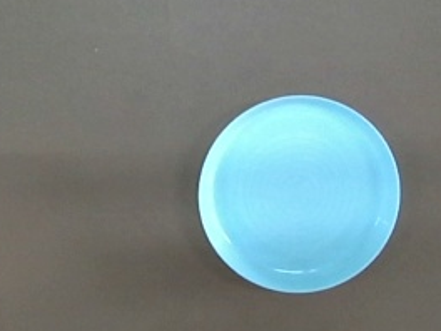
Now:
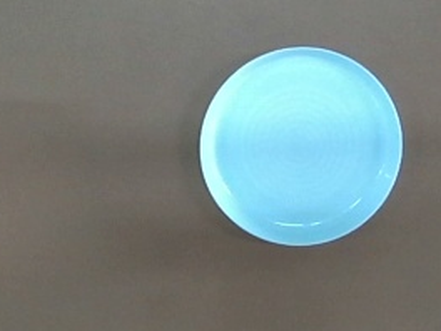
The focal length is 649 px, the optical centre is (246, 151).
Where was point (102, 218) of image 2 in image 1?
[103, 269]
